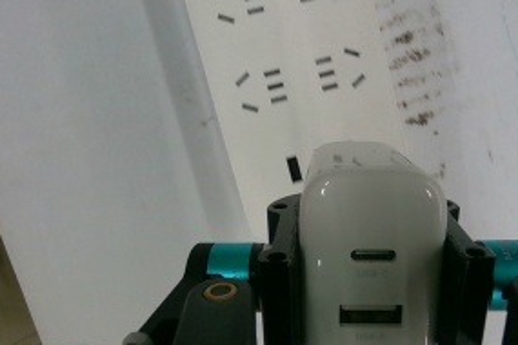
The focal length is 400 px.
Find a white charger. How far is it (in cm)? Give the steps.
Location: (373, 207)
Edge pixels: (304, 266), (440, 266)
Size in pixels = 440 - 304 = 136 px
True size ≈ 2.9 cm
Distance = focal length × true size / size in pixels = 400 × 2.9 / 136 = 8.5 cm
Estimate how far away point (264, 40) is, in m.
0.185
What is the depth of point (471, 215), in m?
0.235
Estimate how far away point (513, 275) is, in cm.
8.4
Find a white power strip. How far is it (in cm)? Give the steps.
Location: (295, 60)
Edge pixels: (216, 113), (388, 65)
Size in pixels = √((388 - 216)² + (113 - 65)²) = 179 px
True size ≈ 8.6 cm
Distance = focal length × true size / size in pixels = 400 × 8.6 / 179 = 19.2 cm
